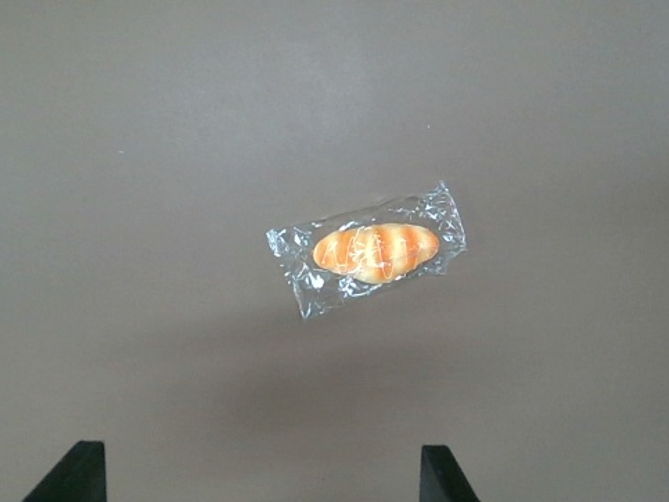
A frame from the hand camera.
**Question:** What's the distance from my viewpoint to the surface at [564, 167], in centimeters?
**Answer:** 59.6 centimeters

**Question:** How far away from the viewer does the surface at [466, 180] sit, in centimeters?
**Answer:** 59.1 centimeters

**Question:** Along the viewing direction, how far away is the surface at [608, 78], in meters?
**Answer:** 0.588 meters

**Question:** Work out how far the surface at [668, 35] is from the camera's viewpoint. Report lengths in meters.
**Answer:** 0.586 meters

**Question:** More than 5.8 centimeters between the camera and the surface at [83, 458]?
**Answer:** Yes

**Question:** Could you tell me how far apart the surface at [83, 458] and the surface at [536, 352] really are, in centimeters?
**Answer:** 56.6 centimeters

